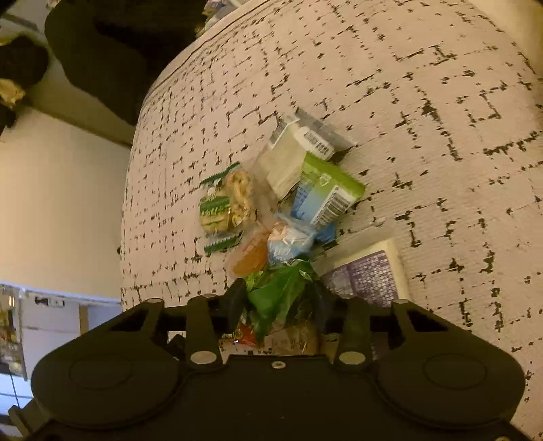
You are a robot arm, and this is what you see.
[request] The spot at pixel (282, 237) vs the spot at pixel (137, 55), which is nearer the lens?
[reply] the spot at pixel (282, 237)
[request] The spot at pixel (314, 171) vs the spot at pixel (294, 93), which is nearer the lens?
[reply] the spot at pixel (314, 171)
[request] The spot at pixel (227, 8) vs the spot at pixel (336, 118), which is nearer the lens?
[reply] the spot at pixel (336, 118)
